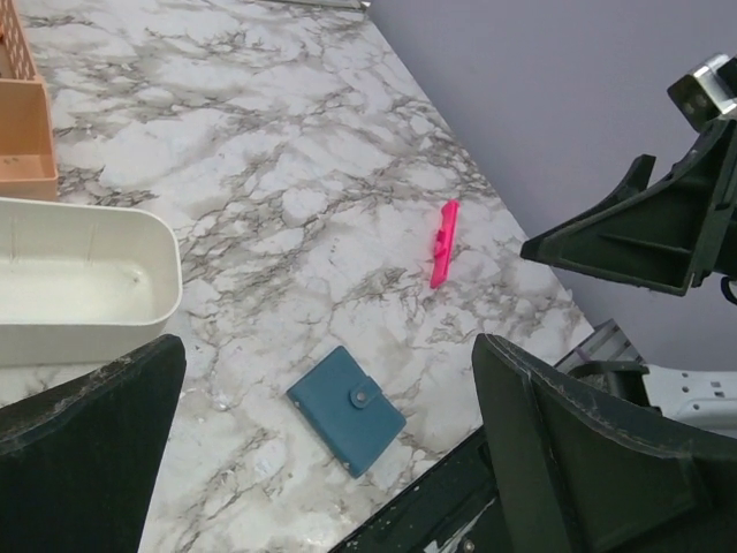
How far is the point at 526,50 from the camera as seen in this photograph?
0.79 m

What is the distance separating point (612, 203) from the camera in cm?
39.1

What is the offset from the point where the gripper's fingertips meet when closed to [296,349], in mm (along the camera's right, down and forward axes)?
(-61, 53, 352)

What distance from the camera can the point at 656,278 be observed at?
29.3cm

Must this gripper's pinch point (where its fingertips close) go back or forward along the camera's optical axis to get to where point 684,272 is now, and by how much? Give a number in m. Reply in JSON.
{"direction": "forward", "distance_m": 0.131}

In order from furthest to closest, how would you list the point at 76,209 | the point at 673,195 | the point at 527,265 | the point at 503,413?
the point at 527,265
the point at 76,209
the point at 673,195
the point at 503,413

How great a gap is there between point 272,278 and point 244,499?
220 mm

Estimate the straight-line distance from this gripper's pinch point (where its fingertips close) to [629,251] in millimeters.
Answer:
223

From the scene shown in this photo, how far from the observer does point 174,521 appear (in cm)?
37.0

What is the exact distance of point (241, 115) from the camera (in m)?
0.63

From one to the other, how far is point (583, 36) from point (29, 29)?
0.71m

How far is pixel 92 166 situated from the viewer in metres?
0.48

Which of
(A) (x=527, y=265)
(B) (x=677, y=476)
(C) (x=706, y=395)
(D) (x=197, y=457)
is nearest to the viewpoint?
(B) (x=677, y=476)

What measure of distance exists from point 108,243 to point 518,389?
16.02 inches

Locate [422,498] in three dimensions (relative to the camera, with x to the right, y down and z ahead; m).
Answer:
(0.052, 0.219, 0.489)

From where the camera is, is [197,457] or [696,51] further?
[696,51]

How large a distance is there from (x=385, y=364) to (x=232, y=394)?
17.5 centimetres

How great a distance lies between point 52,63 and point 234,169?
0.21 meters

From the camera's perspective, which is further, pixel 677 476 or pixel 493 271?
pixel 493 271

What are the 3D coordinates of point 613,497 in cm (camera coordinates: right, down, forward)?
(3.6, 3.3, 7.4)

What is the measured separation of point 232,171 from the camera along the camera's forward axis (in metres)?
0.57

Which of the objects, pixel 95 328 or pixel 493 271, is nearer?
pixel 95 328

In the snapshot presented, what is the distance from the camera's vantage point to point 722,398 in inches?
19.30

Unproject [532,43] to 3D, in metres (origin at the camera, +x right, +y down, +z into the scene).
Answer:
(0.255, -0.362, 0.782)

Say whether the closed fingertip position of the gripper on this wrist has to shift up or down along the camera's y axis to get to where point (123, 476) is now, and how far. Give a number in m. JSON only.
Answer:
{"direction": "down", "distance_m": 0.023}

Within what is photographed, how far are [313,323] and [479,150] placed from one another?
0.52 m

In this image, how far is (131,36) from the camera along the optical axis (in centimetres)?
60.0
